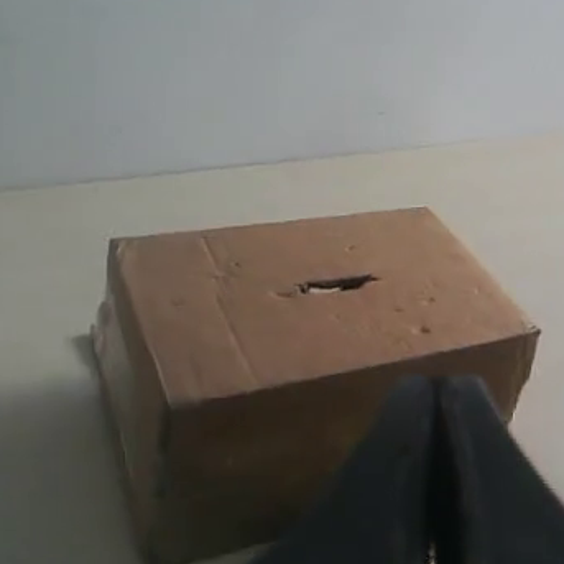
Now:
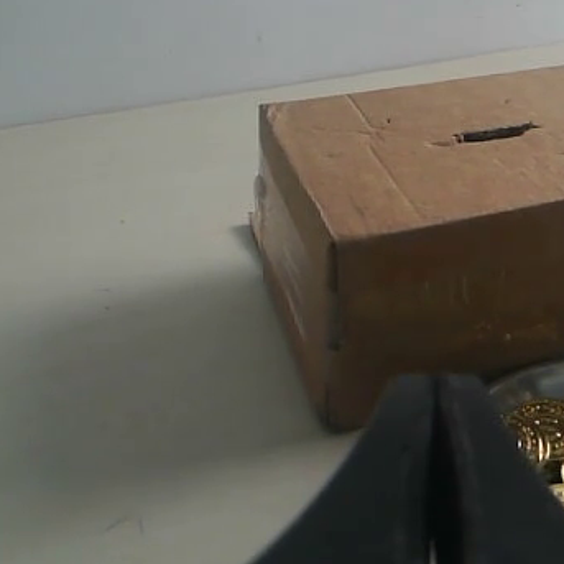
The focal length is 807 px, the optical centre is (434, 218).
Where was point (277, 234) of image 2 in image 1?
[115, 369]
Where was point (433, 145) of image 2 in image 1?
[277, 295]
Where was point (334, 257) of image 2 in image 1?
[167, 417]
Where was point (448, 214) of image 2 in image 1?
[281, 376]
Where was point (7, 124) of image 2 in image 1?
out of view
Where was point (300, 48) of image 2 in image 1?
[162, 141]
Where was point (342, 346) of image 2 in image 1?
[169, 497]
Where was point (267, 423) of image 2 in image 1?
[88, 561]
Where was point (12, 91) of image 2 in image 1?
out of view
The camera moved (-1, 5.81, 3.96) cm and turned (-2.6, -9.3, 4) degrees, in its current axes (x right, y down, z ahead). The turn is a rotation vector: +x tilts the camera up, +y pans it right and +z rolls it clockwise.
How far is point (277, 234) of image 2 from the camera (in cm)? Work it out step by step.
Same point in image 1: (115, 369)
Lens distortion: small
With the camera's turn undone = (115, 369) rotated by (2.6, 9.3, -4) degrees = (269, 341)
Parallax in y = 341 − 234 = 107 px
Pixels from centre = 341 − 218 = 123 px
Depth = (focal length × move down − pixels from centre × move ahead) / parallax = (807 × 5.81 − 123 × 3.96) / 107 = (4688.67 − 487.08) / 107 = 4201.59 / 107 = 39.3 cm
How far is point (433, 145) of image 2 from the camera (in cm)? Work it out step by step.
Same point in image 1: (277, 295)
Lens distortion: small
With the camera's turn undone = (277, 295) rotated by (2.6, 9.3, -4) degrees = (414, 263)
Parallax in y = 263 − 145 = 118 px
Pixels from centre = 263 − 218 = 45 px
Depth = (focal length × move down − pixels from centre × move ahead) / parallax = (807 × 5.81 − 45 × 3.96) / 118 = (4688.67 − 178.2) / 118 = 4510.47 / 118 = 38.2 cm
